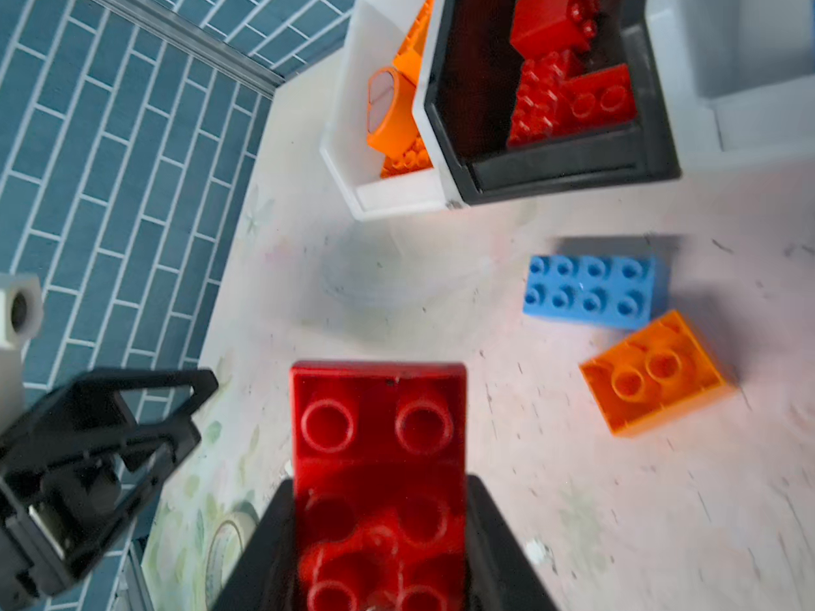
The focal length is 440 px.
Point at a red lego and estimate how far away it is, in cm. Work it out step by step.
Pixel: (379, 415)
Opposite edges: (294, 491), (466, 491)
Apparent size = 466 - 294 = 172 px
True size ≈ 3.0 cm
Distance from the camera = focal length · true size / apparent size = 440 · 3.0 / 172 = 7.7 cm
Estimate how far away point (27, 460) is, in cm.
18.4
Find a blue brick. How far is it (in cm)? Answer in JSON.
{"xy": [14, 206], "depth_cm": 58.2}
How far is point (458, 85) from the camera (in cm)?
27.3
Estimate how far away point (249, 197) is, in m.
0.695
